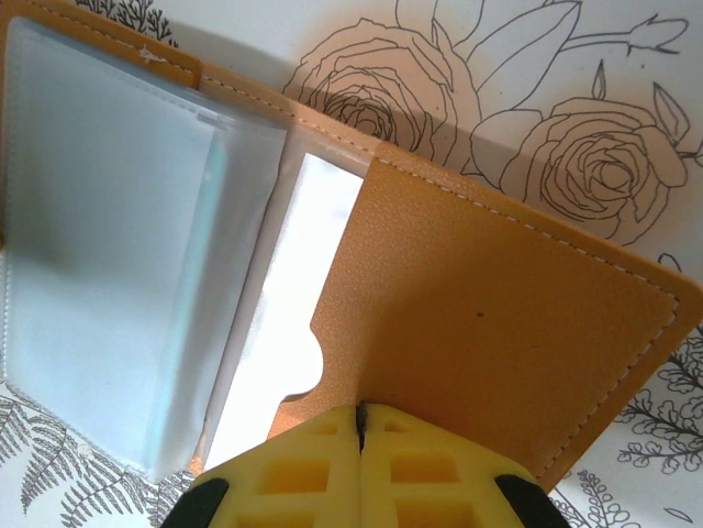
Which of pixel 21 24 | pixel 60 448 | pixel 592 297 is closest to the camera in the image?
pixel 592 297

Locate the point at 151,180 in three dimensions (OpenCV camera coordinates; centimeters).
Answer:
(-4.1, -1.7, 8.6)

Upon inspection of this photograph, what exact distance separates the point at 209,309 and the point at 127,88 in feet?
0.16

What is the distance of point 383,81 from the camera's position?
8.1cm

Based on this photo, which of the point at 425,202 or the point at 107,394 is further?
the point at 107,394

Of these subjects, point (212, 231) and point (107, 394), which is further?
point (107, 394)

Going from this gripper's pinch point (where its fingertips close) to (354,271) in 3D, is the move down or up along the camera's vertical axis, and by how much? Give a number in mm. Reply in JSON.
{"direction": "up", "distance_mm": 34}

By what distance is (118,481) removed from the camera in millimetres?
139

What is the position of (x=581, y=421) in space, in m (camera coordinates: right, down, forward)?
(0.041, 0.028, 0.076)

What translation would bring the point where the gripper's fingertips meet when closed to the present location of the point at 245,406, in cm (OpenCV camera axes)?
(-2.9, 0.0, 1.5)

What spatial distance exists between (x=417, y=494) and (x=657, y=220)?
6.0 cm

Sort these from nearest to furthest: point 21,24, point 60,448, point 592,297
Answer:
point 592,297 < point 21,24 < point 60,448

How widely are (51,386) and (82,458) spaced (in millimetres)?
41

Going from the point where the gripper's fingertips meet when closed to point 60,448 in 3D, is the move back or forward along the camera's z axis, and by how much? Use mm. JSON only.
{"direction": "forward", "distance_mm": 52}

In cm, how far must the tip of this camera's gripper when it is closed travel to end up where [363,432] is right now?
1.6

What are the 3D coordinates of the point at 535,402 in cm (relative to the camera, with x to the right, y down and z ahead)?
(3.3, 2.5, 7.7)

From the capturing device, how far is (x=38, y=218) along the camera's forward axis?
100 millimetres

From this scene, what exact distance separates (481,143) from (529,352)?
0.126ft

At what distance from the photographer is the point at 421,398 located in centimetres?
8.6

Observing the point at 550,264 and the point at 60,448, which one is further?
the point at 60,448

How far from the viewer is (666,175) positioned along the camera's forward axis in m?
0.07

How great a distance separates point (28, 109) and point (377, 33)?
78 mm

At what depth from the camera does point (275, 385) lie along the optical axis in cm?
10.3

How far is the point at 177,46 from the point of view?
3.68 inches

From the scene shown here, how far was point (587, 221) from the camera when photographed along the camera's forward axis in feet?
0.25

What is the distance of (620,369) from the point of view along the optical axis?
2.80 inches
